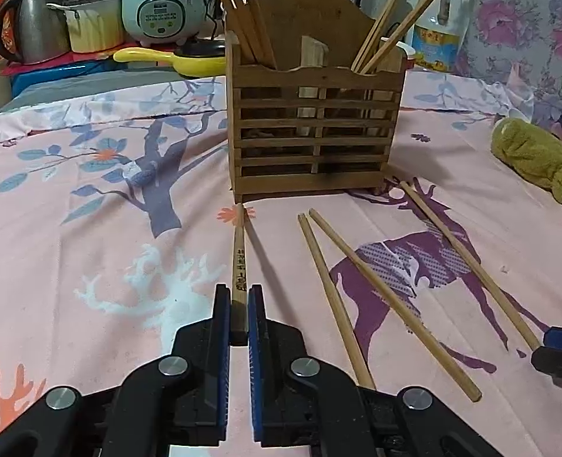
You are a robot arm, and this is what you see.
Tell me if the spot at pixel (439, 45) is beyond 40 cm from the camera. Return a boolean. True
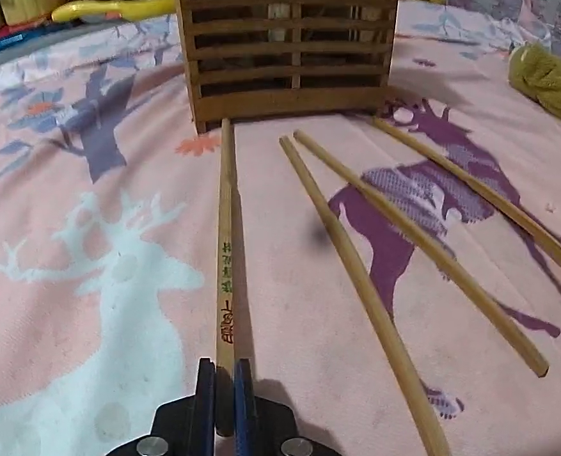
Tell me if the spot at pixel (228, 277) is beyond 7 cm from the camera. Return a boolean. True
